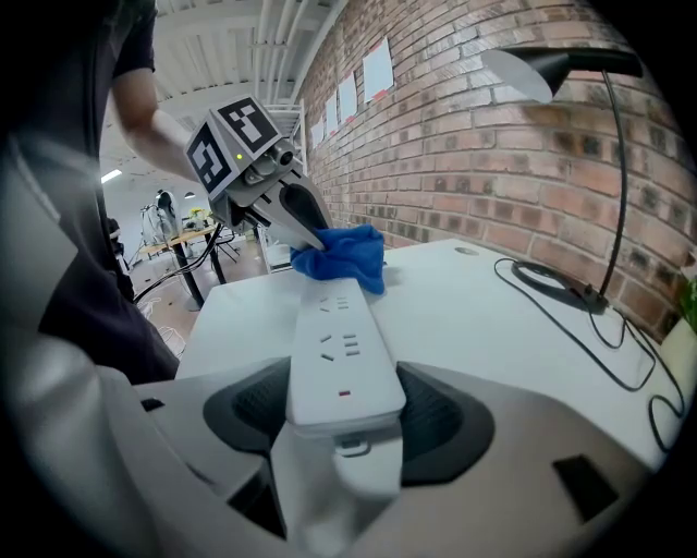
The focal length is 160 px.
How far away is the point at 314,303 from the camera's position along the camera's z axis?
0.124 meters

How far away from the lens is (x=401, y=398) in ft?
0.211

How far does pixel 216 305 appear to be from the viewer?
0.177m

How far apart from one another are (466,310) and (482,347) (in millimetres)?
54

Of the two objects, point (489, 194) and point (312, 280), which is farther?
point (489, 194)

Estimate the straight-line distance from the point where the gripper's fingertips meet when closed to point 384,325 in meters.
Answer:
0.063

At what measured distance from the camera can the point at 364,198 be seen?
82.6 centimetres

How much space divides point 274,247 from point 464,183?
2.075m

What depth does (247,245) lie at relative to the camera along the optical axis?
331.3 cm

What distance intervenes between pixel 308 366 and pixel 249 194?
0.157 m

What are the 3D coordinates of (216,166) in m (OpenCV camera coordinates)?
(-0.111, -0.094, 0.101)

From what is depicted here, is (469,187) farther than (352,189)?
No

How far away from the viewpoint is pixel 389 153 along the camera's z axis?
574 mm

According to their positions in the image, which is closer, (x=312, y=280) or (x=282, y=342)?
(x=282, y=342)

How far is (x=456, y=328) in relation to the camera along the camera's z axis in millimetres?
139

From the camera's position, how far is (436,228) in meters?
0.494

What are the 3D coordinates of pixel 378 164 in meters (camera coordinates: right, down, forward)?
(0.142, -0.508, 0.653)

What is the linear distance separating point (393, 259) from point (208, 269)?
299.0 centimetres

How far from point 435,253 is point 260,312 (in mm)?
337

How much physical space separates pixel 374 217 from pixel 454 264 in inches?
23.18

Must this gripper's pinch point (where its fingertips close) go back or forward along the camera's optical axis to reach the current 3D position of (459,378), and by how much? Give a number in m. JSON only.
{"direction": "back", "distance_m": 0.049}

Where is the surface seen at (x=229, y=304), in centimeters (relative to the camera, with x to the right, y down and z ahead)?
(-14.9, 3.6, 18.0)

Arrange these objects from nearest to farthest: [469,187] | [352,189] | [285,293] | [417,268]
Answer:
[285,293] < [417,268] < [469,187] < [352,189]

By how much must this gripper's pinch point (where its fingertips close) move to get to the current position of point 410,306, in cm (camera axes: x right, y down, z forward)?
(7.7, -1.9, 6.8)

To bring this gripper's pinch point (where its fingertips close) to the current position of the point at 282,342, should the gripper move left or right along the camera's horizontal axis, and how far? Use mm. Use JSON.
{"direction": "left", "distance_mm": 49}

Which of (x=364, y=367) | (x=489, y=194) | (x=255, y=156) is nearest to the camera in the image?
(x=364, y=367)

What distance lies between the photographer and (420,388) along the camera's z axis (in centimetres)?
6.4
